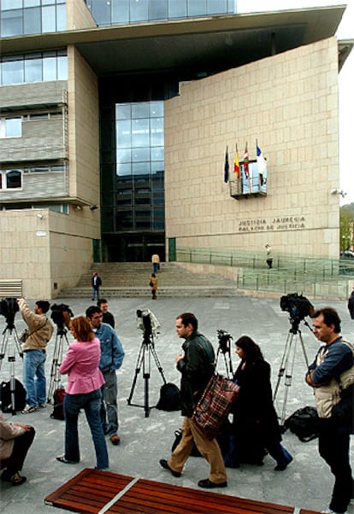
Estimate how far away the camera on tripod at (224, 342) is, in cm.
521.5
